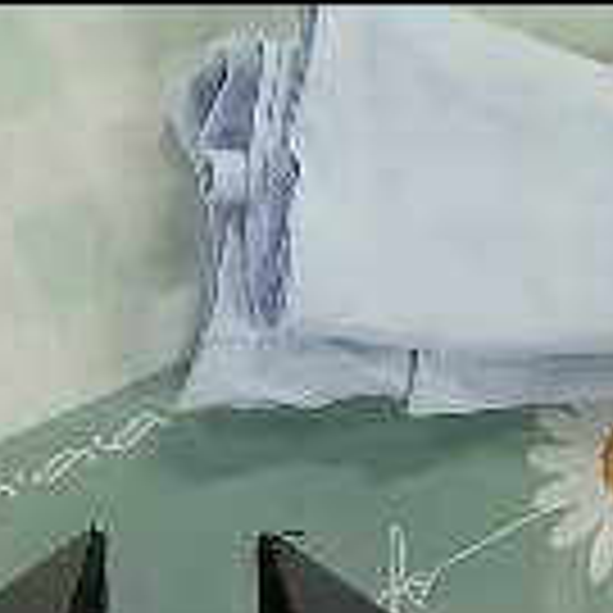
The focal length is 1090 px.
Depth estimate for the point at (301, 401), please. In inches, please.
roughly 17.9 in
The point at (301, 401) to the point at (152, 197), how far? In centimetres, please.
roughly 10.4 cm
